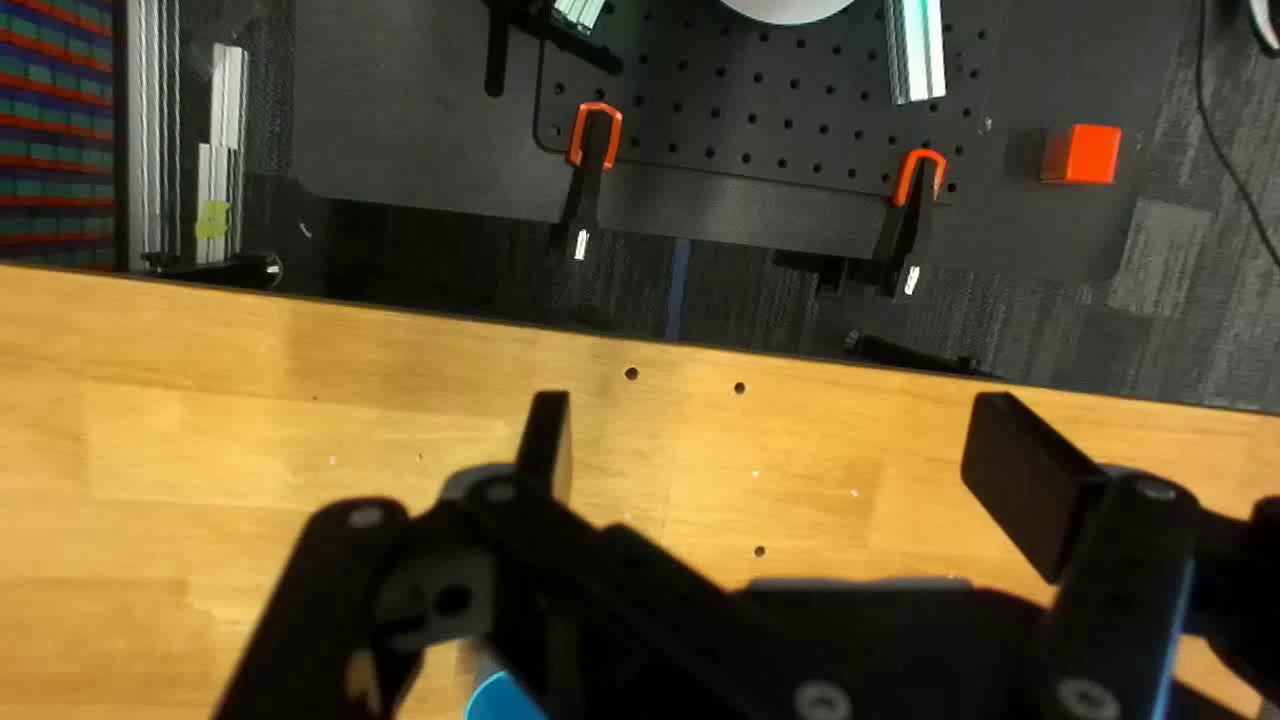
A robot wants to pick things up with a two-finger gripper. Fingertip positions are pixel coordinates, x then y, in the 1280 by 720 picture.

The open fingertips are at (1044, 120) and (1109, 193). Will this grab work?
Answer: Yes

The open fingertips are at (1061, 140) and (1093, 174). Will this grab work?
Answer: No

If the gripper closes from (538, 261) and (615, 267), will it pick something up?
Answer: No

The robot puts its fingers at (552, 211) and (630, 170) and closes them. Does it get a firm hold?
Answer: Yes

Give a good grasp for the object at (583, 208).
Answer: [[553, 175], [614, 191]]

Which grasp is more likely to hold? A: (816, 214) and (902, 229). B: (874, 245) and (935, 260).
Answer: B

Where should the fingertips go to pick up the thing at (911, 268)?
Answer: [[862, 212], [952, 224]]

